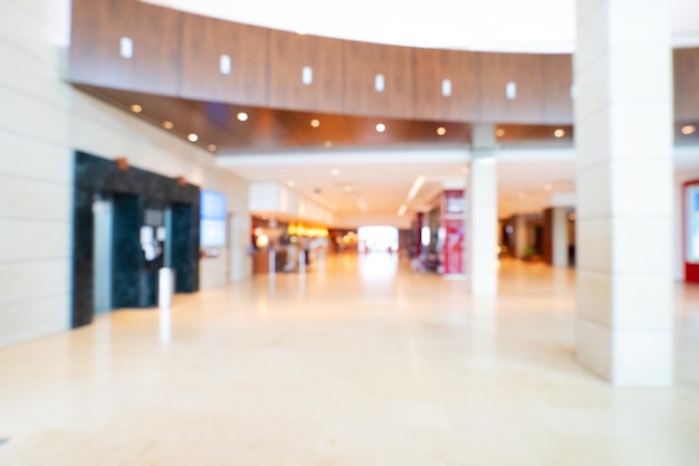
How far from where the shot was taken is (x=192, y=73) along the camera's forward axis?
21.2 feet

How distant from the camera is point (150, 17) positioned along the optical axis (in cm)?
620

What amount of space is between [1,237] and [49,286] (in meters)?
1.01

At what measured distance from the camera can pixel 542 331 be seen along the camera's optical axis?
634cm

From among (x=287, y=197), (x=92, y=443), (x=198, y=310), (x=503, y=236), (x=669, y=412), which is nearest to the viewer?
(x=92, y=443)

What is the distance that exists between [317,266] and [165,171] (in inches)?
480

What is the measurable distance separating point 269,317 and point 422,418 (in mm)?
4599

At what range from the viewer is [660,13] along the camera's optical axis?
399 centimetres

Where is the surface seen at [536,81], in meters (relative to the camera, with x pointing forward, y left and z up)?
(7.91, -3.57, 2.90)

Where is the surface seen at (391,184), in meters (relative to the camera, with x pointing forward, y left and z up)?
(15.65, -1.58, 1.81)

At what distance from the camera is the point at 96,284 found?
791cm

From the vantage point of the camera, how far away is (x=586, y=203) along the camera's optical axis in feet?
14.7

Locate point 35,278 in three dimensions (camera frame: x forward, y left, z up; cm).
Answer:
(566, 430, -63)

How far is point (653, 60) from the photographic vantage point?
3.99 metres

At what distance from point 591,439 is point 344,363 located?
248cm

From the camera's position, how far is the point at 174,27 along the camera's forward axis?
631 centimetres

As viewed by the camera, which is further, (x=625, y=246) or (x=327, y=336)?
(x=327, y=336)

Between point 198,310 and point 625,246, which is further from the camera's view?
point 198,310

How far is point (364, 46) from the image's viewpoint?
7.30 metres

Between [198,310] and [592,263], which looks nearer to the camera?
[592,263]

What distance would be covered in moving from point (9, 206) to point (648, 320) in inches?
292

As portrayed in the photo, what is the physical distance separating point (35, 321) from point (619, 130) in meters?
7.44

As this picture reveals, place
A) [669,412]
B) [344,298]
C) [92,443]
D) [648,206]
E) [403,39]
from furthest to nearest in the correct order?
1. [403,39]
2. [344,298]
3. [648,206]
4. [669,412]
5. [92,443]
